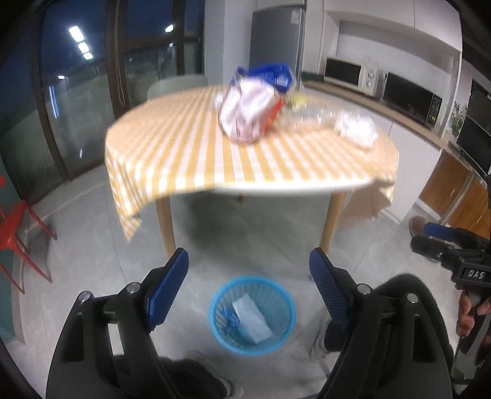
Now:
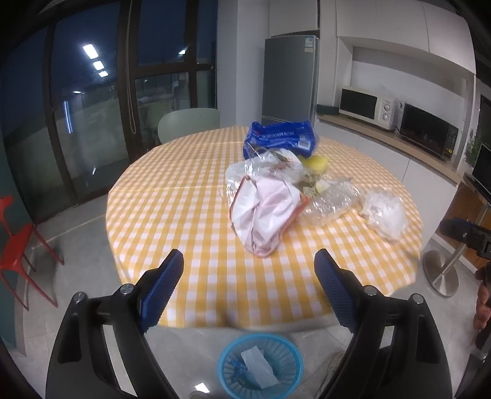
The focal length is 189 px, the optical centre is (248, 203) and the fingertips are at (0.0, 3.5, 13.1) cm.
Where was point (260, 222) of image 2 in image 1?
[242, 108]
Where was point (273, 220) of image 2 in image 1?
[252, 107]
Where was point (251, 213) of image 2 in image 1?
[235, 108]
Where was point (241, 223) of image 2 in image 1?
[227, 119]
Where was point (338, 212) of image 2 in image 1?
[312, 124]
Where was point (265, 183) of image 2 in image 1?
[246, 83]
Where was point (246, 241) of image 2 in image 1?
[231, 130]
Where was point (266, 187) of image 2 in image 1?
[247, 85]
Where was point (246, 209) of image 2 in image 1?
[232, 108]
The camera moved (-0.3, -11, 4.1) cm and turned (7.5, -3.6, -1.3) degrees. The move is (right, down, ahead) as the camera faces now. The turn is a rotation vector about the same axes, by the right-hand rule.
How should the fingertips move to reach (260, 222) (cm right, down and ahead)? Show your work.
In image 1: (242, 108)
Lens distortion: too large to triangulate
Estimated depth ≈ 19.2 cm
Right of the camera = (x - centre x) * depth / focal length = (260 - 248) * 19.2 / 189 = 1.2 cm
Down from the camera = (y - centre y) * depth / focal length = (222 - 203) * 19.2 / 189 = 1.9 cm
From the fingertips = (right, down, depth) - fingertips = (1.2, 1.9, 19.2) - (0.0, 3.5, 13.1) = (1.2, -1.6, 6.1) cm
Between the fingers? no
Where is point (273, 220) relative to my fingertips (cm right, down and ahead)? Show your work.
In image 1: (252, 107)
Lens distortion: too large to triangulate
Estimated depth ≈ 19.2 cm
Right of the camera = (x - centre x) * depth / focal length = (273 - 248) * 19.2 / 189 = 2.5 cm
Down from the camera = (y - centre y) * depth / focal length = (220 - 203) * 19.2 / 189 = 1.7 cm
From the fingertips = (right, down, depth) - fingertips = (2.5, 1.7, 19.2) - (0.0, 3.5, 13.1) = (2.5, -1.8, 6.1) cm
Between the fingers? no
